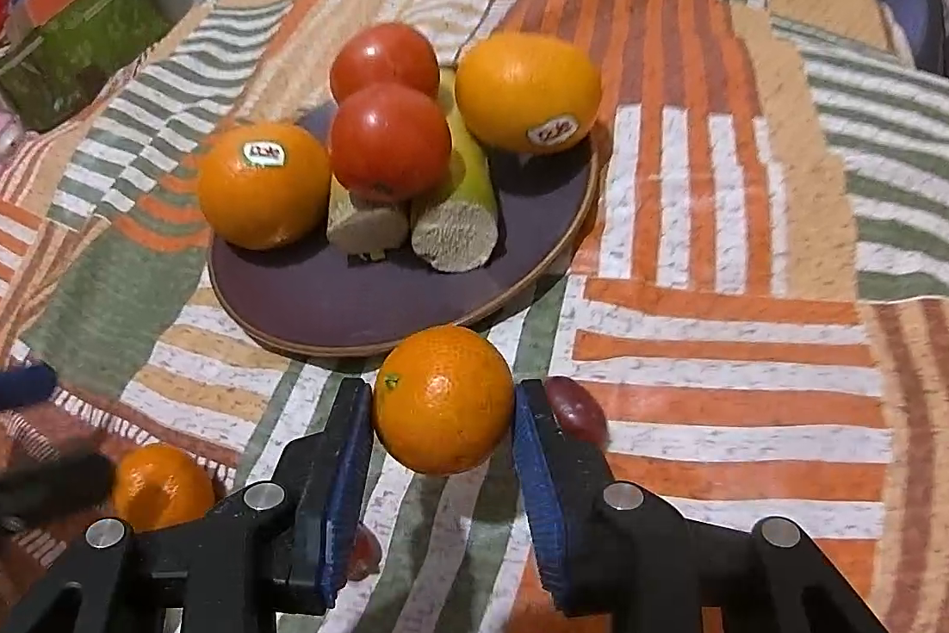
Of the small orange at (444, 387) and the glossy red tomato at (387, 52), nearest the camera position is the small orange.
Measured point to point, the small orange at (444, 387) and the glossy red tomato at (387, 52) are 6 inches apart.
